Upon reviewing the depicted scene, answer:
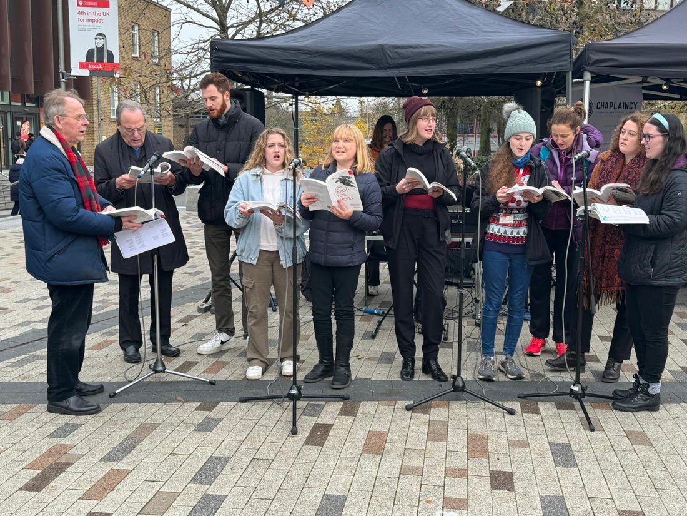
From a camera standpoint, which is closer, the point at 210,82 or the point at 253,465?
the point at 253,465

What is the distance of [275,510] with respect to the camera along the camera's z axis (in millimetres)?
3259

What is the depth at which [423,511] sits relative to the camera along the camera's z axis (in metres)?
3.25

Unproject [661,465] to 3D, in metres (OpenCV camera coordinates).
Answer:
(1.74, 1.14, 3.73)

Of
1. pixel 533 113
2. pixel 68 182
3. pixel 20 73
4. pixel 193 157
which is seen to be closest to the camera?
pixel 68 182

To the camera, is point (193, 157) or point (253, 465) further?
point (193, 157)

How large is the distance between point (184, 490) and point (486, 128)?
19.8 m

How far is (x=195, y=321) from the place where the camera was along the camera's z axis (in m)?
6.88

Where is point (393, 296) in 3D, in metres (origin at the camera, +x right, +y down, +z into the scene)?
(0.37, 0.28, 5.09)

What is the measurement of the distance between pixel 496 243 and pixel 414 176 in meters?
0.88

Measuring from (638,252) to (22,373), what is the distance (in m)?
4.56

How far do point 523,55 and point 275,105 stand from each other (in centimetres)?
850

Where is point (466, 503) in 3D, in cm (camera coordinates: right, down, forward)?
(60, 119, 332)

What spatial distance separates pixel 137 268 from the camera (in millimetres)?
5287

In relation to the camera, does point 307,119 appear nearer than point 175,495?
No

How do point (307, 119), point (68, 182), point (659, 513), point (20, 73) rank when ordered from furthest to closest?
point (20, 73) > point (307, 119) > point (68, 182) > point (659, 513)

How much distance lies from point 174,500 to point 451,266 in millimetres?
4912

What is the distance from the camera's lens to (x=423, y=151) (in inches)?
195

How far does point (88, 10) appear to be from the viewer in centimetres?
1359

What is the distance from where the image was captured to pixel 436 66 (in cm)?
602

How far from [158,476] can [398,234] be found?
2.31 m

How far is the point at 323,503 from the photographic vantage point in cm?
333

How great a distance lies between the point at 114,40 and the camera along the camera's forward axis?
1374 centimetres
